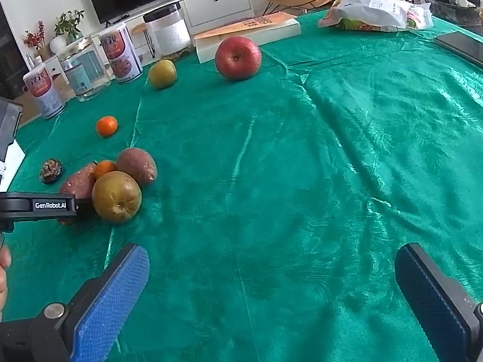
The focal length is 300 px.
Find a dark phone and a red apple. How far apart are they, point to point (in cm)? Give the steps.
Dark phone: pixel (471, 49), depth ~ 38.2 cm
Red apple: pixel (236, 58), depth ~ 41.4 cm
Difference in the image plane ~ 37.1 cm
Depth difference = 41.4 - 38.2 = 3.2 cm
Total distance = sqrt(difference in the image plane**2 + depth difference**2) = sqrt(37.1**2 + 3.2**2) = 37.2 cm
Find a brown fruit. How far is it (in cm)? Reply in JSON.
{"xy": [117, 195], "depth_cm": 24.5}
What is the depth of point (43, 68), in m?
0.51
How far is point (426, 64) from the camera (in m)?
0.38
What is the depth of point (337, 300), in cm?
17.4
